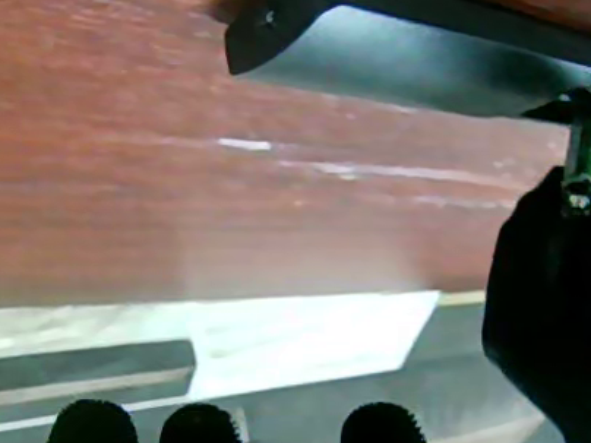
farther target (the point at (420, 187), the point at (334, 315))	point at (334, 315)
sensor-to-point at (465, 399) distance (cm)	85.7
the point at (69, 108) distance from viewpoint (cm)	22.2
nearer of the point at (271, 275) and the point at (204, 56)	point at (204, 56)
